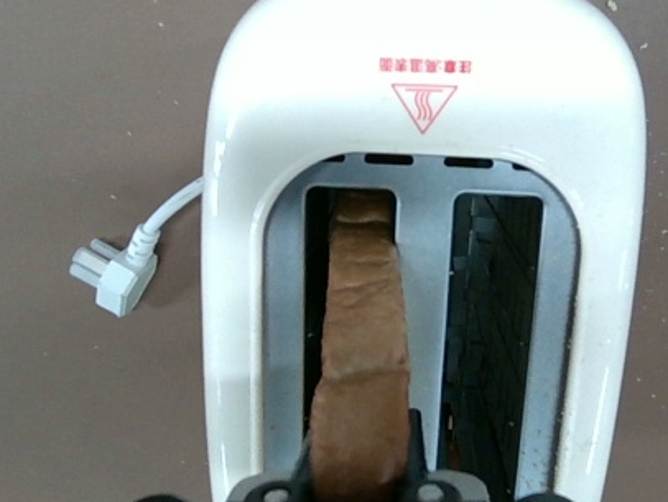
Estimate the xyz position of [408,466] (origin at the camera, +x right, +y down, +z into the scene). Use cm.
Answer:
(1.6, 4.4, 13.2)

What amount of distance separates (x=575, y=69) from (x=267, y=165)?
0.086 meters

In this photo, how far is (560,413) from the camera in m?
0.189

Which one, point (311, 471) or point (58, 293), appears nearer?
point (311, 471)

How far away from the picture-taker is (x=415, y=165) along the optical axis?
6.85 inches

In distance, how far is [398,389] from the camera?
5.30 inches

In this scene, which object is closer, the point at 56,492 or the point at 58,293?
the point at 58,293

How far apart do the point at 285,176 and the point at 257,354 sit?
0.177 feet

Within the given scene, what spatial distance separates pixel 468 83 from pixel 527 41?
1.9 cm

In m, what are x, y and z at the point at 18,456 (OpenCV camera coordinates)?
(-0.184, 0.120, 0.407)

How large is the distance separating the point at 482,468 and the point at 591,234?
9.6 centimetres

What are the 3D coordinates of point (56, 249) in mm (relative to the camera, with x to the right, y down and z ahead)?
(-149, -2, 365)

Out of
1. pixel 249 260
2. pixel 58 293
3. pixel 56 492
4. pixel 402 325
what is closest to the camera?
pixel 402 325

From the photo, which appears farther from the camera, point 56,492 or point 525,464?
point 56,492

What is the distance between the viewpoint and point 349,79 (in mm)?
164

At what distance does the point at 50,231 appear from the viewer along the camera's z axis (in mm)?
363

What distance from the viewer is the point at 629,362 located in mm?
353

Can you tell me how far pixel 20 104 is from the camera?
0.343 m

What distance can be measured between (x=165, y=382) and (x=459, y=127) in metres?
0.275

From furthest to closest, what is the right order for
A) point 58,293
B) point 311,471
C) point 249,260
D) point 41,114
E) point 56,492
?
point 56,492, point 58,293, point 41,114, point 249,260, point 311,471

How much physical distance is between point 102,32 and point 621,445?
36.7 cm

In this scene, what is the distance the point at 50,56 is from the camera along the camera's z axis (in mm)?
334

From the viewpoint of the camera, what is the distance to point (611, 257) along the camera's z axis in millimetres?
172
